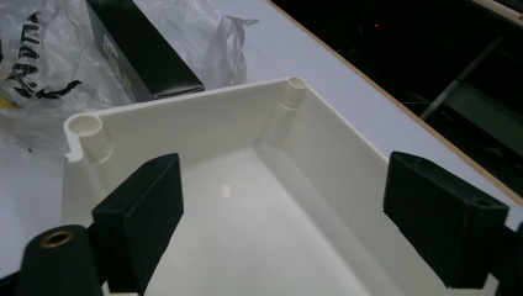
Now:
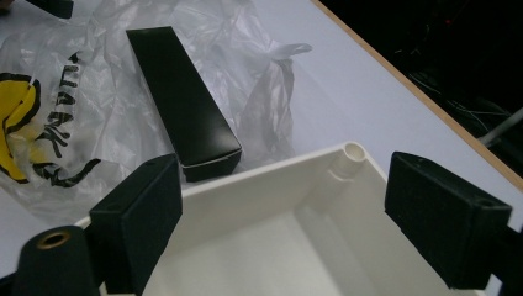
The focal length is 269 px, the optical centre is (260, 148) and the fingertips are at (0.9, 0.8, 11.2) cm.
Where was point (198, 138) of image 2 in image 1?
[165, 78]
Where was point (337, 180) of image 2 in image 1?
[286, 110]
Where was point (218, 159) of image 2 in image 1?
[185, 93]
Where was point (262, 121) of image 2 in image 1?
[219, 67]
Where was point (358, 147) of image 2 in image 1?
[300, 80]
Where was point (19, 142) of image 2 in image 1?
out of view
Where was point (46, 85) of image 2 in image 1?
[5, 43]
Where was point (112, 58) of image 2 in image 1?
[73, 21]
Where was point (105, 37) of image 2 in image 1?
[64, 1]
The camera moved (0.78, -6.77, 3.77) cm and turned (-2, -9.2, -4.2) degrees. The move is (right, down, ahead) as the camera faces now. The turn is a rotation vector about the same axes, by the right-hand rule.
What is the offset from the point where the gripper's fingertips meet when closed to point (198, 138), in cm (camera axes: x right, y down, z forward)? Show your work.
Match in image 1: (165, 78)
Lens distortion: small
With the camera's turn undone = (165, 78) rotated by (2, 9.2, 4.2) degrees = (216, 66)
Shift in y = 66 − 138 = -72 px
Pixels from centre = 66 − 148 = -82 px
Depth = (focal length × move down − pixels from centre × move ahead) / shift = (269 × (-6.77) − (-82) × 3.77) / (-72) = (-1821.13 − (-309.14)) / (-72) = -1511.99 / (-72) = 21.0 cm
Right of the camera = (x − centre x) × depth / focal length = (198 − 260) × 21.0 / 269 = -4.8 cm
Down from the camera = (y − centre y) × depth / focal length = (138 − 148) × 21.0 / 269 = -0.8 cm
Offset = (right, down, depth) − fingertips = (-4.8, -0.8, 21.0) − (0.9, 0.8, 11.2) = (-5.7, -1.6, 9.8) cm
Would the fingertips close on that exact spot? no
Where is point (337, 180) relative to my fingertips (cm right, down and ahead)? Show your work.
Match in image 1: (286, 110)
Lens distortion: small
With the camera's turn undone = (286, 110) rotated by (2, 9.2, 4.2) degrees = (334, 103)
Shift in y = 103 − 180 = -77 px
Pixels from centre = 103 − 148 = -45 px
Depth = (focal length × move down − pixels from centre × move ahead) / shift = (269 × (-6.77) − (-45) × 3.77) / (-77) = (-1821.13 − (-169.65)) / (-77) = -1651.48 / (-77) = 21.4 cm
Right of the camera = (x − centre x) × depth / focal length = (337 − 260) × 21.4 / 269 = 6.1 cm
Down from the camera = (y − centre y) × depth / focal length = (180 − 148) × 21.4 / 269 = 2.5 cm
Offset = (right, down, depth) − fingertips = (6.1, 2.5, 21.4) − (0.9, 0.8, 11.2) = (5.2, 1.7, 10.2) cm
Would the fingertips close on that exact spot? no
